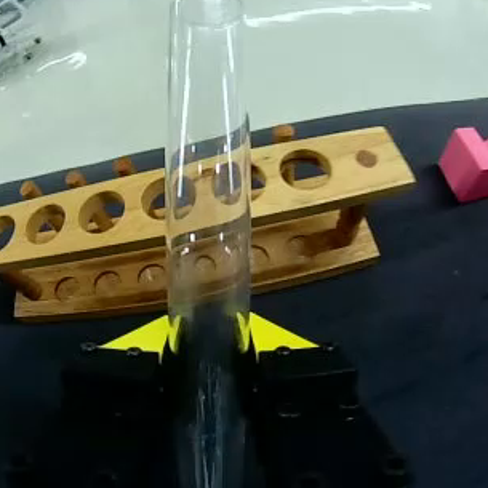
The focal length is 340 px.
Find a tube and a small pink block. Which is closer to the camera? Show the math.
Tube: at (210, 135), depth ≈ 9.6 cm
Small pink block: at (480, 167), depth ≈ 17.8 cm
Comparison: 9.6 < 17.8
Closer to the camera: tube
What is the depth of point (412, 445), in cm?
12.1
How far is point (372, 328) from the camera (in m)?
0.167
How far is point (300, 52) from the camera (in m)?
1.785
